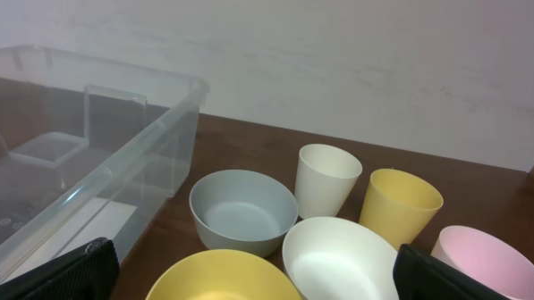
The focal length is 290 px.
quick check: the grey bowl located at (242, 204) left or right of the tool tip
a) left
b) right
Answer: a
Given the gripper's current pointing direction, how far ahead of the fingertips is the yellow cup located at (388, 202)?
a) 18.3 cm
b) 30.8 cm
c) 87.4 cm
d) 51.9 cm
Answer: a
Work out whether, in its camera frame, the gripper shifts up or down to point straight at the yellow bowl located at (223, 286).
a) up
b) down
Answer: b
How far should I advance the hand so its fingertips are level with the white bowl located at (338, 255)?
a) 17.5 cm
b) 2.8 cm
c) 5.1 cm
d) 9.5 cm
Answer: a
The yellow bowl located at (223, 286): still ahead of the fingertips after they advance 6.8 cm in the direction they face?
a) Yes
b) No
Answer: a
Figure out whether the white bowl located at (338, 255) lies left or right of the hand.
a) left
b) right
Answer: b
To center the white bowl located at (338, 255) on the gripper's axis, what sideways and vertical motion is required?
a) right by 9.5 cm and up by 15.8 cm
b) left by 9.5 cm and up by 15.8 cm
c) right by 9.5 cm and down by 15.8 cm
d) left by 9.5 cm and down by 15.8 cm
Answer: c
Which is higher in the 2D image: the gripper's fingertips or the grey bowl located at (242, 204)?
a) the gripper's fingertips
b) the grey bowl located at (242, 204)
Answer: b
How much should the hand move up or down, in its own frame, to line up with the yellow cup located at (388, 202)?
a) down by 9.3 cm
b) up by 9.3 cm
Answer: a
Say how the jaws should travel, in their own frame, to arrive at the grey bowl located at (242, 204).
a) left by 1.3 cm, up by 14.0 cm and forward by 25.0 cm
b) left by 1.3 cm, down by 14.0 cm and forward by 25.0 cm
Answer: b
